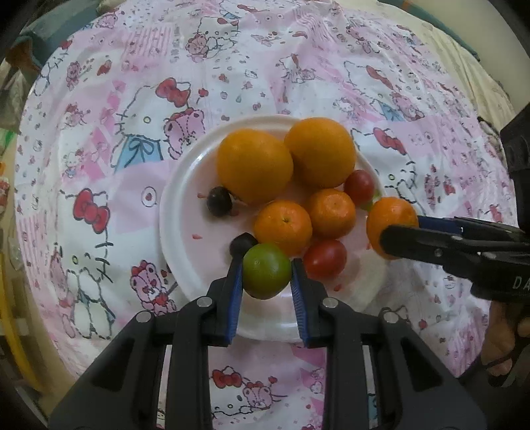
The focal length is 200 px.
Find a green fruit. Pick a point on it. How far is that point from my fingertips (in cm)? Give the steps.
Where the fingertips would meet: at (265, 265), depth ≈ 13.1 cm
Green fruit: at (265, 266), depth ≈ 10.6 cm
Ahead = object depth − fingertip depth = 10.6 − 13.1 = -2.5 cm
Right of the fingertips ≈ 0.0 cm
Down from the fingertips ≈ -0.6 cm
Straight-line distance = √(ahead² + right² + down²) = √((-2.5)² + 0.0² + (-0.6)²) = 2.6 cm
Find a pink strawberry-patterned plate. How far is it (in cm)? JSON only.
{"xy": [195, 239], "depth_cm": 15.2}
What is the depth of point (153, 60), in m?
0.210
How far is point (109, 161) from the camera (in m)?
0.150
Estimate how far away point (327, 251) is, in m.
0.145
